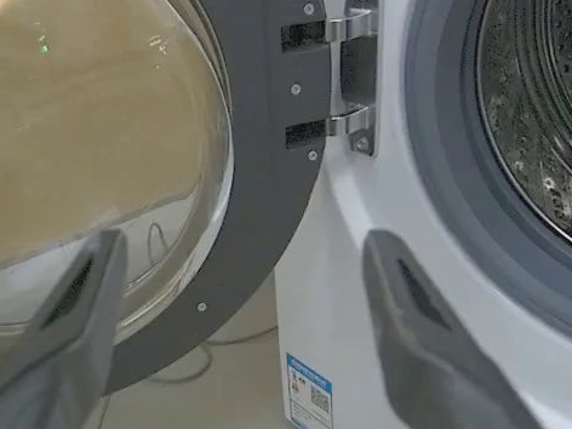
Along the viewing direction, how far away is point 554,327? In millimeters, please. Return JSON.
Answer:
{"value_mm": 443}
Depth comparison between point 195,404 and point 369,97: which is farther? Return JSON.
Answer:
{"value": "point 195,404"}
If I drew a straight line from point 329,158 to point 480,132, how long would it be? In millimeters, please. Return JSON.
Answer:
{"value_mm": 124}
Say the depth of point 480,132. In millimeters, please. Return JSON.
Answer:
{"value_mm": 487}
